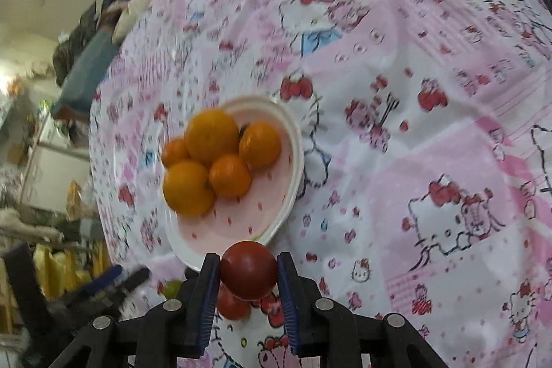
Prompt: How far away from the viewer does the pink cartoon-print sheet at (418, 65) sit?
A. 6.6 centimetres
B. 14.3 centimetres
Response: B

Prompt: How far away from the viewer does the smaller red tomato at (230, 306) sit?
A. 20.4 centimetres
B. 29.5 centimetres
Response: A

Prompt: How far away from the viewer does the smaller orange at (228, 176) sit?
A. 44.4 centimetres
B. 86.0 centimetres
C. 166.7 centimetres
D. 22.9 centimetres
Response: D

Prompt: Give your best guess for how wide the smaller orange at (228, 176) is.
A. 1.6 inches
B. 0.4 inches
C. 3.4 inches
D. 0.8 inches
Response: A

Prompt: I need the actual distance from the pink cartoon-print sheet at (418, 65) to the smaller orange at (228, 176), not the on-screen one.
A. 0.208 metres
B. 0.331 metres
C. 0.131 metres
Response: A

